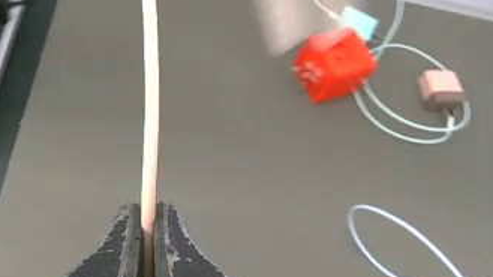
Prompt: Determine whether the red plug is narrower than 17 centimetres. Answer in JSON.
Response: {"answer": true}

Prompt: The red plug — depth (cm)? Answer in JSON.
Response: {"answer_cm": 64.9}

